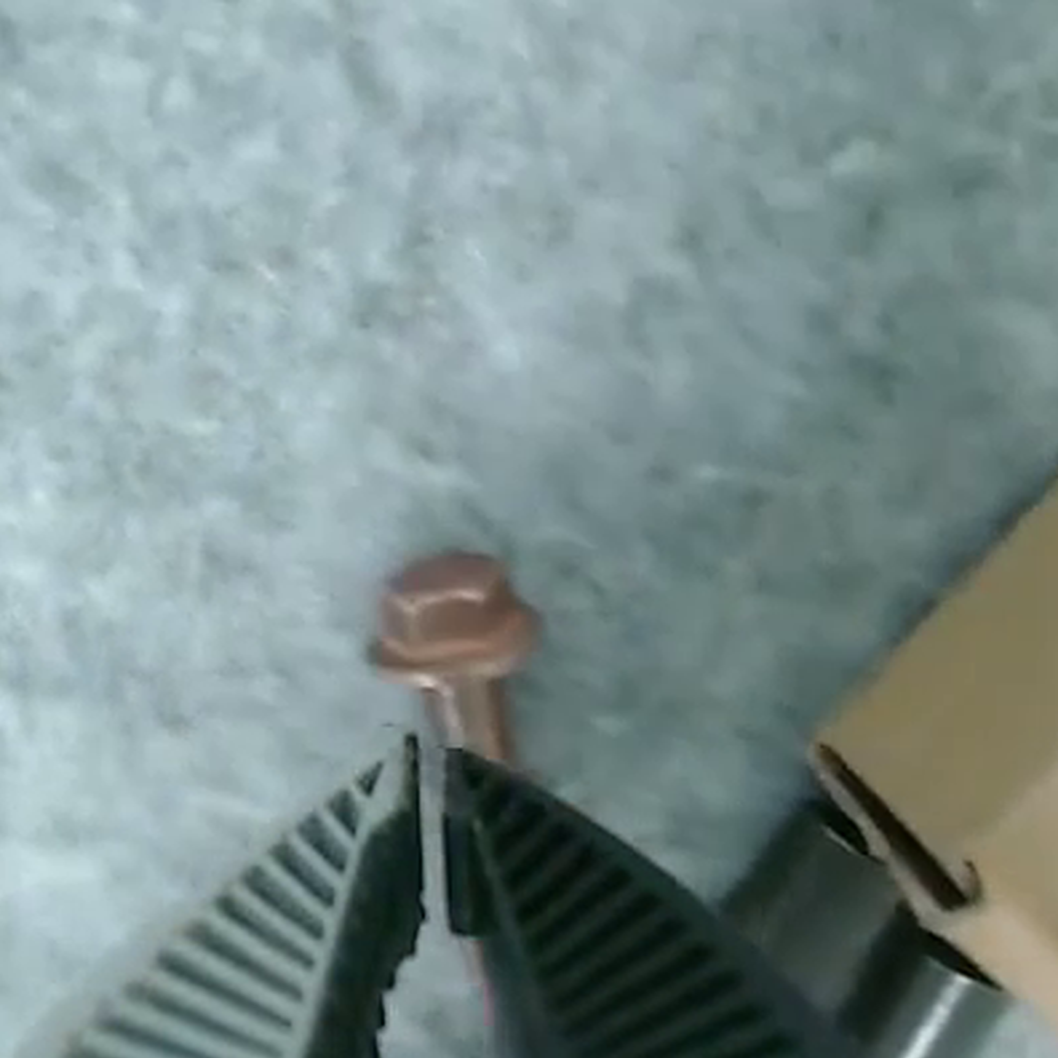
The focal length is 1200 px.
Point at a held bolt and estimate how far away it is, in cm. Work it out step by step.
Pixel: (452, 623)
Edges: (374, 634), (523, 665)
Span in pixels = sqrt((523 - 374)**2 + (665 - 634)**2) = 152 px
Real span ~ 1.8 cm
Depth = focal length * real span / span in pixels = 1200 * 1.8 / 152 = 14.2 cm
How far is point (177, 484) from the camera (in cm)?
14.4
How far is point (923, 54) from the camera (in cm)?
14.1
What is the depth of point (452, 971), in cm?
16.1
